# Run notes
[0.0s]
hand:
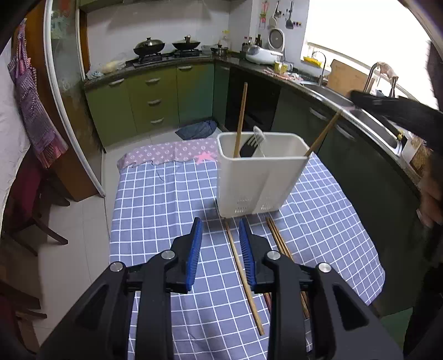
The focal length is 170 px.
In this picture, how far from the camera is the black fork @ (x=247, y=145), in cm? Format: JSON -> {"value_cm": 27.3}
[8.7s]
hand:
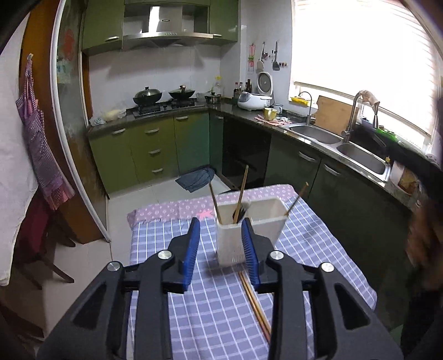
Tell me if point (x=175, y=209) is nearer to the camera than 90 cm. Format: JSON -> {"value": true}
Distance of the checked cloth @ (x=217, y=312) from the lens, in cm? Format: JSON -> {"value_cm": 27.9}
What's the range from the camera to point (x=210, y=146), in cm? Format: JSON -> {"value_cm": 196.8}
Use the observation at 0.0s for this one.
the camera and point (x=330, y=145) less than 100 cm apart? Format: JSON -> {"value": true}
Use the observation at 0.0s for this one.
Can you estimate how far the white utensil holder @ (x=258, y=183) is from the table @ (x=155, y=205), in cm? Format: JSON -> {"value_cm": 22.0}
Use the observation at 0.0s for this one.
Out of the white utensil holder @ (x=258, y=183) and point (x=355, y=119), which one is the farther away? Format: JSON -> {"value": "point (x=355, y=119)"}
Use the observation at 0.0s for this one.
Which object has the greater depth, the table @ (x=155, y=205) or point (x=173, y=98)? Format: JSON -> {"value": "point (x=173, y=98)"}
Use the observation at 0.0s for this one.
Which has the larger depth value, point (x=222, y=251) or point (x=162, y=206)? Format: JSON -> {"value": "point (x=162, y=206)"}
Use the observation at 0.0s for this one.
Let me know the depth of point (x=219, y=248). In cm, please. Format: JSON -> {"value_cm": 29.3}
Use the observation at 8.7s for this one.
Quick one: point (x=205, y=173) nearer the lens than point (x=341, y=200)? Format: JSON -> {"value": false}
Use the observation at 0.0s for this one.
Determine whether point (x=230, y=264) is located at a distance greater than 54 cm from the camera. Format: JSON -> {"value": false}
